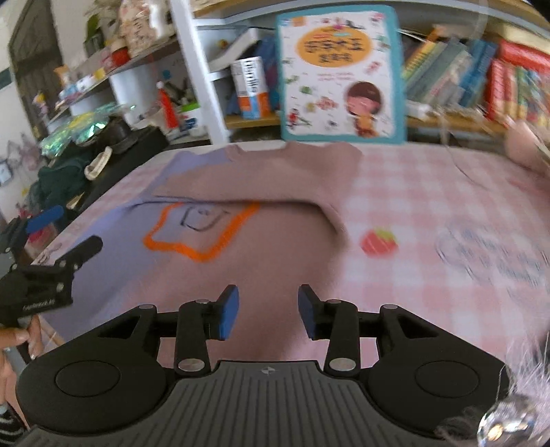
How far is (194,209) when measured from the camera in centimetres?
34.8

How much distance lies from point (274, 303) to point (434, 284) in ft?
0.462

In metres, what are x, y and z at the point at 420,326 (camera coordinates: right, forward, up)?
(0.051, 0.069, -0.032)

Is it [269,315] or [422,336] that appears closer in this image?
[422,336]

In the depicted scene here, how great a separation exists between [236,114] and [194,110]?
0.134 m

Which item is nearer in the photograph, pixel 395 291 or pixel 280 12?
pixel 395 291

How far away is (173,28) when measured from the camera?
462 mm

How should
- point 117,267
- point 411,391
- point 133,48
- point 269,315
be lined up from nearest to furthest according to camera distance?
point 411,391, point 269,315, point 117,267, point 133,48

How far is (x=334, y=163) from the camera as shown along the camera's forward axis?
0.359 m

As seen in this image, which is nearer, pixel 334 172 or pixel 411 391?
pixel 411 391

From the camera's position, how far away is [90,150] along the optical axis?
64.4 centimetres

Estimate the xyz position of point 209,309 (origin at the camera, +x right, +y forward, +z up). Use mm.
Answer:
(-21, 91, -30)

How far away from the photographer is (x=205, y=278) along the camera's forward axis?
0.239 m

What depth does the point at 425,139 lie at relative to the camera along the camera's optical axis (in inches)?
16.33

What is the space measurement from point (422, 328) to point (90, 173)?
73.3cm

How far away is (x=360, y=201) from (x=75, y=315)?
1.225ft

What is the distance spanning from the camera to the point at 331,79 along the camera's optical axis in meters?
0.419

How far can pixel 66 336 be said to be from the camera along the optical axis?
20.8 cm

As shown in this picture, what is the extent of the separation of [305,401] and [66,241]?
1.767 feet

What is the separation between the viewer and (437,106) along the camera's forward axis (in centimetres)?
39.3

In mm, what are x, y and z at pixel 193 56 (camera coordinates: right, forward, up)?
(-161, 463, 383)

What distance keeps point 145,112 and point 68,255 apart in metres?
0.802

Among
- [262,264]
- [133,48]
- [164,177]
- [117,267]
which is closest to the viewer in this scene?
[262,264]
